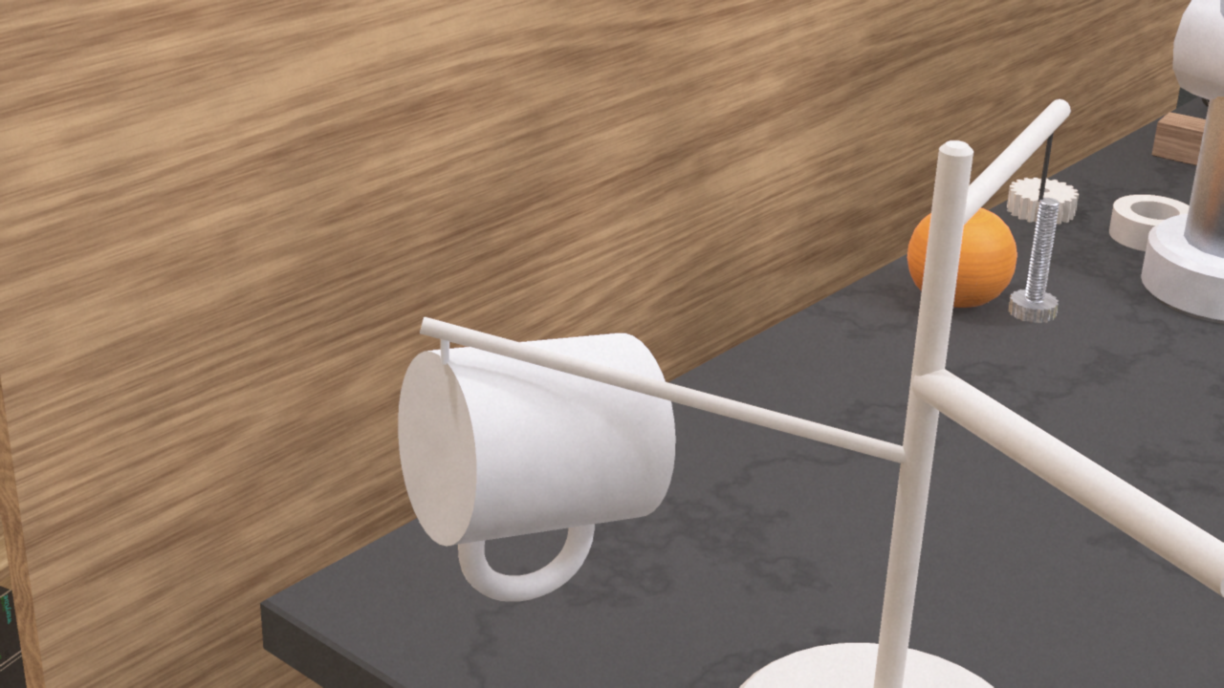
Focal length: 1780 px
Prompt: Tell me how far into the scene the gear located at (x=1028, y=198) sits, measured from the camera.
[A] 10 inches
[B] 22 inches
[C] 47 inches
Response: C

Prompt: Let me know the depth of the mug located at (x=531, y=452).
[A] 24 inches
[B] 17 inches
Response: A

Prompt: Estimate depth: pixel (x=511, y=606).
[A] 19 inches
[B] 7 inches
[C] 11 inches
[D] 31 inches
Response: D

